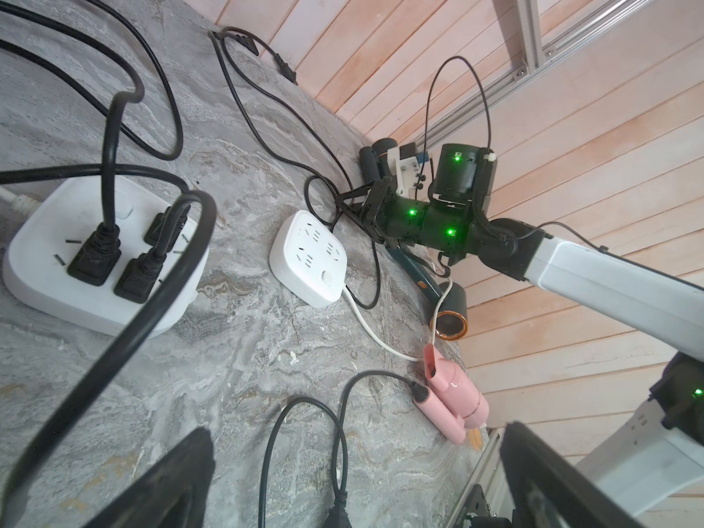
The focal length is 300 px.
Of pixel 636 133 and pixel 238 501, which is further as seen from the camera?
pixel 636 133

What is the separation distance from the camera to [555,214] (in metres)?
0.662

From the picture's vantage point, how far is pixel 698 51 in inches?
21.41

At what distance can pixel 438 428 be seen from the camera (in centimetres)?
47.7

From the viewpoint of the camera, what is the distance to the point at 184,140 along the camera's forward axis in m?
0.310

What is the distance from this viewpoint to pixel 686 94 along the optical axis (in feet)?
1.805

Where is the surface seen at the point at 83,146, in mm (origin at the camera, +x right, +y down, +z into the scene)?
(-208, -85, 236)

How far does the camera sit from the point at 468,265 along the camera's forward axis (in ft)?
2.510

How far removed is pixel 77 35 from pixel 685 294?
0.586 metres

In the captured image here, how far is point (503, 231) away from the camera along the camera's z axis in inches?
13.03

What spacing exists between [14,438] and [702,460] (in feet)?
1.795

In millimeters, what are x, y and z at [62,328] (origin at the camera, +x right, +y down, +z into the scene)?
(-180, 38, 187)

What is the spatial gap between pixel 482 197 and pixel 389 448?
0.318 m

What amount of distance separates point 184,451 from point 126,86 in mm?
327

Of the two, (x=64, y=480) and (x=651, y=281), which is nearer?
(x=64, y=480)

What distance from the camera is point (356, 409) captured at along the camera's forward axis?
0.359 metres

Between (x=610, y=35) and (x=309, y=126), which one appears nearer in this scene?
(x=309, y=126)

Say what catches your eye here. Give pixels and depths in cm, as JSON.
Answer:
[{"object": "loaded power strip", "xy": [35, 265], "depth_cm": 16.7}]
